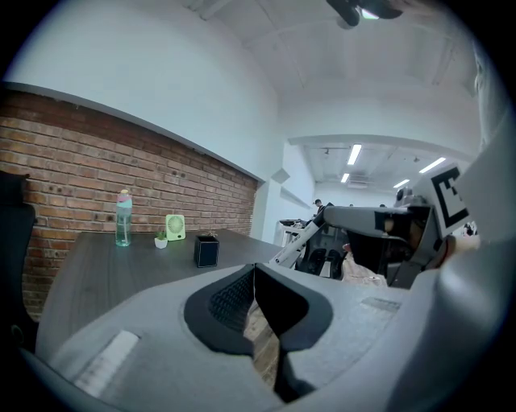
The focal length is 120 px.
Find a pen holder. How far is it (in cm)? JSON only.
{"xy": [206, 250], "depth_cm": 47.8}
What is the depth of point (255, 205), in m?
1.732
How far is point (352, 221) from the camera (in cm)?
12.1
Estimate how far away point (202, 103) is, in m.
0.733
